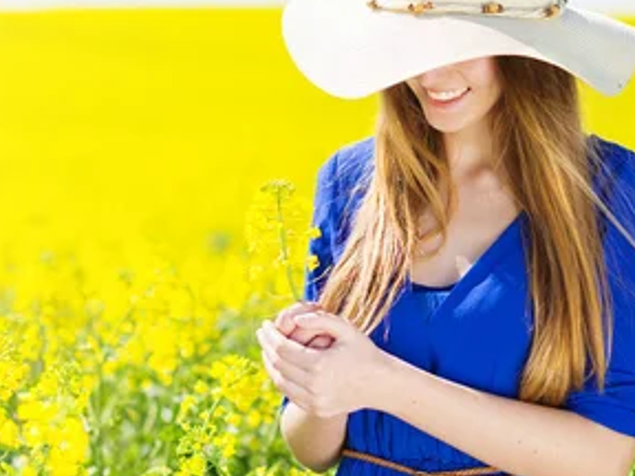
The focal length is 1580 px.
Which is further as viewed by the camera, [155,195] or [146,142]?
[146,142]

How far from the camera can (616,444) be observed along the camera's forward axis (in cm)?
227

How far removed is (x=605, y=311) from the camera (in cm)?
232

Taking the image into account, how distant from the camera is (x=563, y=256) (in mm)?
2274

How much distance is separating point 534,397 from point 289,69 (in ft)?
50.9

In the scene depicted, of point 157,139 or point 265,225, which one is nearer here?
point 265,225

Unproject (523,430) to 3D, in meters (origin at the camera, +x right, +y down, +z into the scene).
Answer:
(0.29, 0.27, 2.21)

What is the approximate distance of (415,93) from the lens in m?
2.40

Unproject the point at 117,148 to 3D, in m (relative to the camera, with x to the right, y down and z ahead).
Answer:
(-1.65, -0.74, 13.02)

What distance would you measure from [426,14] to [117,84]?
49.5ft

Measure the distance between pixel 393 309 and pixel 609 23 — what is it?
0.54m

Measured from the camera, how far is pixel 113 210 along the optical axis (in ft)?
31.8

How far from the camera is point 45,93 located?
657 inches

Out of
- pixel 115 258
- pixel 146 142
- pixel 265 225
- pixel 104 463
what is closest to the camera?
pixel 265 225

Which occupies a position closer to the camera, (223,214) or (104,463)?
(104,463)

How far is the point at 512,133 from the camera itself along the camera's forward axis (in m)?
2.40

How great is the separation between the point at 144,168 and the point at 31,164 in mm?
994

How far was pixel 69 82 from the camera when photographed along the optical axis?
17.4 m

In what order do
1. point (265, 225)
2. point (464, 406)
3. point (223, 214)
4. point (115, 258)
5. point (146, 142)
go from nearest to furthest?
1. point (464, 406)
2. point (265, 225)
3. point (115, 258)
4. point (223, 214)
5. point (146, 142)

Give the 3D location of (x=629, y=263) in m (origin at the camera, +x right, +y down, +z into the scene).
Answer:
(0.46, 0.04, 2.35)

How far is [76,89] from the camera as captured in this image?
55.6ft

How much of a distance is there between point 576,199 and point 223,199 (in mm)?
7529

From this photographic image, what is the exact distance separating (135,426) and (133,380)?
0.12 metres
